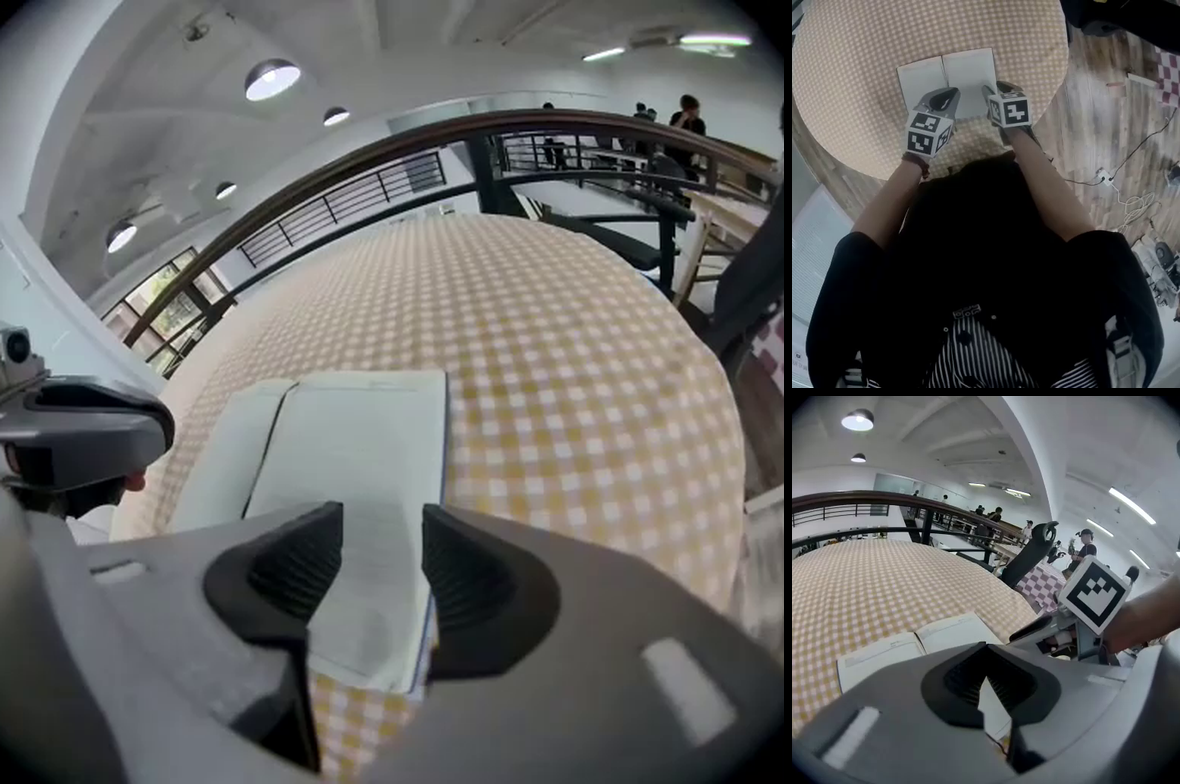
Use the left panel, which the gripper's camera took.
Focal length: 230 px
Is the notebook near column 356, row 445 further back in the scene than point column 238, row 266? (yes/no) No
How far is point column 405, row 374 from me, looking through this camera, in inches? 7.9 in
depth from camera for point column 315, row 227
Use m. 5.933 m
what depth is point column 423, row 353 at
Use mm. 209 mm
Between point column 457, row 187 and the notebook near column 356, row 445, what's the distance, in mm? 948 mm
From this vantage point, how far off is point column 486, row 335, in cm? 19.7 cm
